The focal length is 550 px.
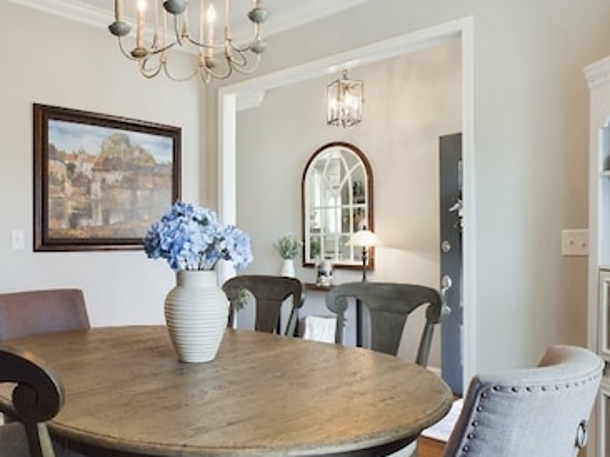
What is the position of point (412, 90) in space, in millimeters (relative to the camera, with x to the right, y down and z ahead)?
(885, -1177, 4908)

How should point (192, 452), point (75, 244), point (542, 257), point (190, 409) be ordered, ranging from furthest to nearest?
1. point (75, 244)
2. point (542, 257)
3. point (190, 409)
4. point (192, 452)

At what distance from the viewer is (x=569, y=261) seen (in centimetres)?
268

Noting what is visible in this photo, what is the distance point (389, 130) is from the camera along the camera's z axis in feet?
16.7

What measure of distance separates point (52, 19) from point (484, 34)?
247cm

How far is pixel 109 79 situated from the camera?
11.6 ft

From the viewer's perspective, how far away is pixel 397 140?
5.02m

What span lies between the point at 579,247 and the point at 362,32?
1657 mm

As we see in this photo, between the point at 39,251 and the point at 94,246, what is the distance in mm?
372

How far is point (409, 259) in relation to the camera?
4.94 m

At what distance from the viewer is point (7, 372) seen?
2.89 feet

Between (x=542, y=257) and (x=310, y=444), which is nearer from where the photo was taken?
(x=310, y=444)

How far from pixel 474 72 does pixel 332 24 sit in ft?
3.25

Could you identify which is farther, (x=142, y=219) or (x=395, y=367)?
(x=142, y=219)

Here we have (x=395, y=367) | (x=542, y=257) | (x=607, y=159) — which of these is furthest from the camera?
(x=542, y=257)

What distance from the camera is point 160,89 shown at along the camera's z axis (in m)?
3.86

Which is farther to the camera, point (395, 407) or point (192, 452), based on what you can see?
point (395, 407)

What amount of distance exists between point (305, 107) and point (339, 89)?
2.60 ft

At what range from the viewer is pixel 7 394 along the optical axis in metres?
1.31

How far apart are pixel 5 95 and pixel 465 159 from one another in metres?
2.58

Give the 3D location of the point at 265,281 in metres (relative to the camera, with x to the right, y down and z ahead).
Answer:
(-0.20, 0.25, 2.61)

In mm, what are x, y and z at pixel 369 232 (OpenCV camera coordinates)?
(541, 37, 5055)

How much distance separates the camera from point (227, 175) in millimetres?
4096
